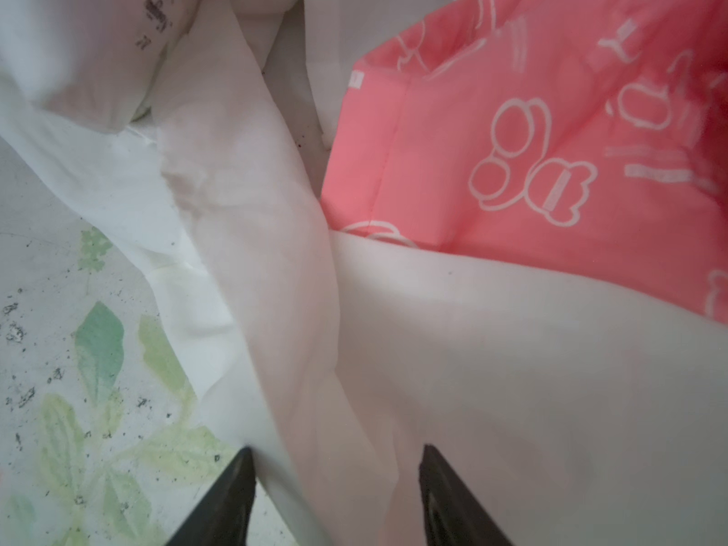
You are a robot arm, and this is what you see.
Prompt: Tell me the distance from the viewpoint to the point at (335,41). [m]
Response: 0.202 metres.

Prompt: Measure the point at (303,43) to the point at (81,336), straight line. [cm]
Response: 21.7 centimetres.

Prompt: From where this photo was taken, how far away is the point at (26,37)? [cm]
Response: 7.8 centimetres.

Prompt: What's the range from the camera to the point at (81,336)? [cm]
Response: 16.5 centimetres.

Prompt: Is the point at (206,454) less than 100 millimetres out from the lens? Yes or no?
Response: No.

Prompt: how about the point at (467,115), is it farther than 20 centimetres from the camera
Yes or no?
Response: No.

